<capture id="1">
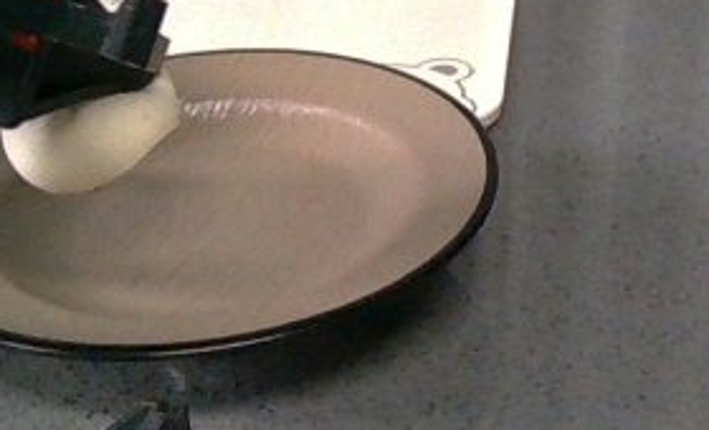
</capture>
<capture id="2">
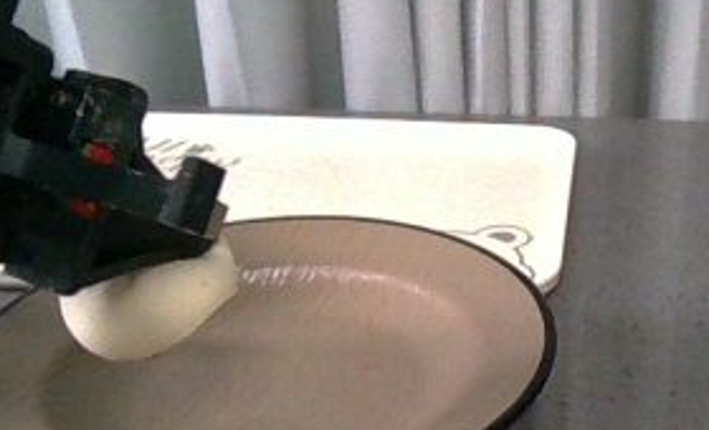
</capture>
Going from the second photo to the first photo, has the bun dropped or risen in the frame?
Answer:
risen
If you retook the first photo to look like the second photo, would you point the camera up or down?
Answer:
up
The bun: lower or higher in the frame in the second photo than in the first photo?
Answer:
lower
